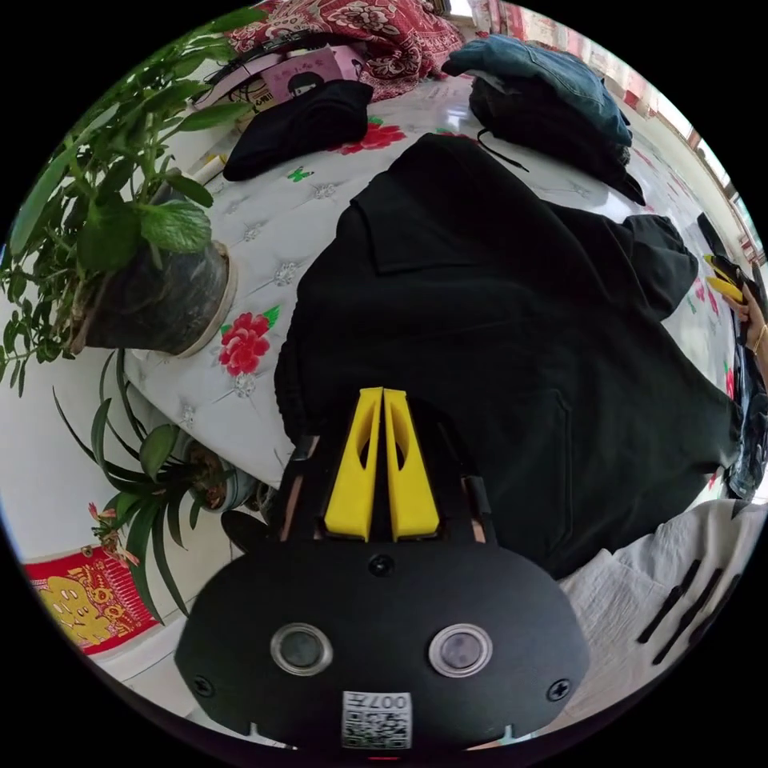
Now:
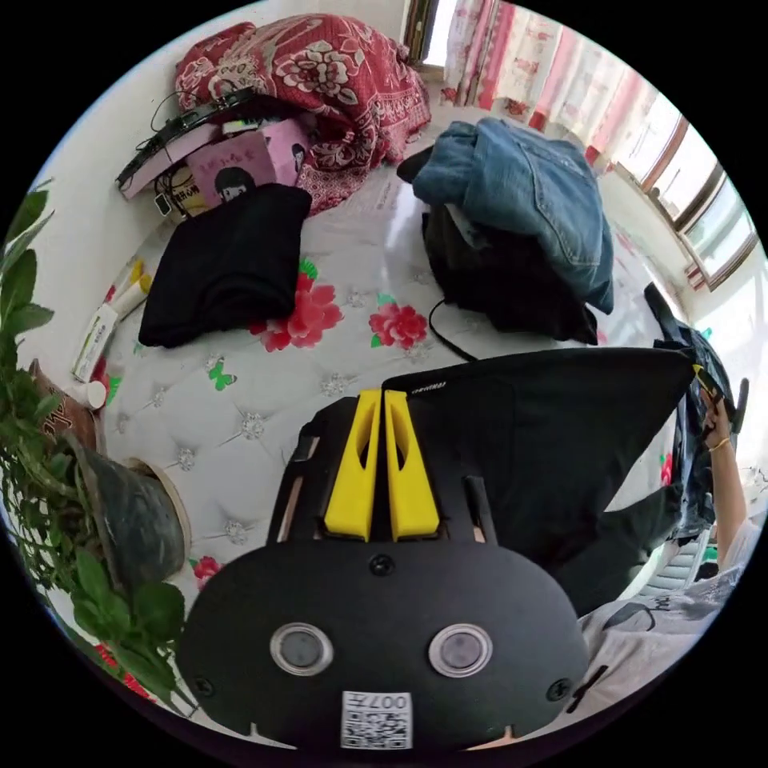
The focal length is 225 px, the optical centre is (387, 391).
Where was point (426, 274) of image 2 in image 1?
[476, 123]
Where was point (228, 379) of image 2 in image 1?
[306, 174]
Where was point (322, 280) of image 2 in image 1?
[388, 124]
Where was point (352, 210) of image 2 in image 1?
[407, 98]
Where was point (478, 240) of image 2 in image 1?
[507, 89]
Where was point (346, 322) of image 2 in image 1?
[409, 138]
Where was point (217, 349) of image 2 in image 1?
[296, 164]
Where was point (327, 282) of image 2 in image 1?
[392, 124]
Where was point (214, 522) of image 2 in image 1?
[265, 269]
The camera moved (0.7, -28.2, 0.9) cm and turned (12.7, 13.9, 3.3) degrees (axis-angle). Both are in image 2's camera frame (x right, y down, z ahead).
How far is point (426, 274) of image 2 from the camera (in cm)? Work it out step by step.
Match in image 1: (476, 123)
Lens distortion: too large to triangulate
Depth by eye: about 37.0 cm
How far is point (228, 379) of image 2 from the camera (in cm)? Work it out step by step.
Match in image 1: (306, 174)
Lens distortion: too large to triangulate
Depth by eye: about 28.3 cm
